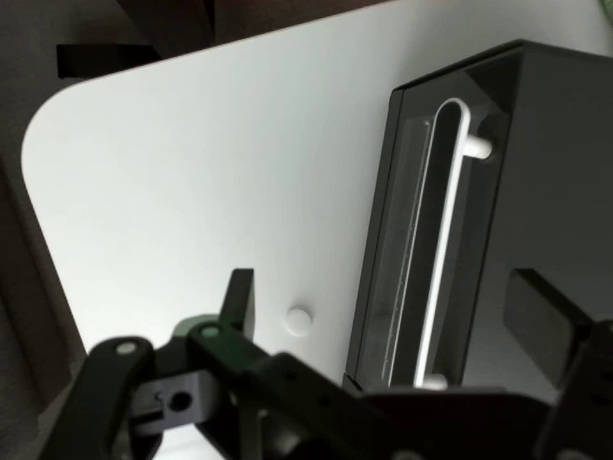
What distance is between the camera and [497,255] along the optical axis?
0.993ft

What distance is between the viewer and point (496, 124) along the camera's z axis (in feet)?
0.996

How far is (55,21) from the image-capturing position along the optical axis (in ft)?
3.626

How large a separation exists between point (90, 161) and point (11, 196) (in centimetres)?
84.6

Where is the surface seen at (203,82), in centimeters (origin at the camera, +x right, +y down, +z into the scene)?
(-10.3, -14.7, 46.4)

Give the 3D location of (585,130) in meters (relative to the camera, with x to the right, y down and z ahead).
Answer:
(0.176, -0.063, 0.302)

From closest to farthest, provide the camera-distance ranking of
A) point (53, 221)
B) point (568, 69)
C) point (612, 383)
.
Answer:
point (612, 383) < point (568, 69) < point (53, 221)

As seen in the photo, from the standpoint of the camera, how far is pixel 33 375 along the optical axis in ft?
3.377

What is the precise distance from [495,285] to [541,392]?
0.081m

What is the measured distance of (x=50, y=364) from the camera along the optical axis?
111.1 cm

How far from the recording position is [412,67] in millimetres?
487

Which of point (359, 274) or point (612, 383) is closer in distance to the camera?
point (612, 383)

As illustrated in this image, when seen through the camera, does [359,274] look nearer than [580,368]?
No

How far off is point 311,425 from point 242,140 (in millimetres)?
420

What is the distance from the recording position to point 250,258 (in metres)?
0.490

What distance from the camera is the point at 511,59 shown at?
29.7 centimetres

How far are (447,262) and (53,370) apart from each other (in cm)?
112.3

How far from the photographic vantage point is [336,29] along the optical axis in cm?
47.5

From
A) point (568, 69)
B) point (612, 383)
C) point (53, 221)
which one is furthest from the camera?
point (53, 221)

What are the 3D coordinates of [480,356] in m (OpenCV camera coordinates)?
(0.113, 0.083, 0.308)

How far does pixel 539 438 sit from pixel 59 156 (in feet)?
1.591

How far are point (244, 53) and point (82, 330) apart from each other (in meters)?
0.329

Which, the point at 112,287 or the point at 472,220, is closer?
the point at 472,220
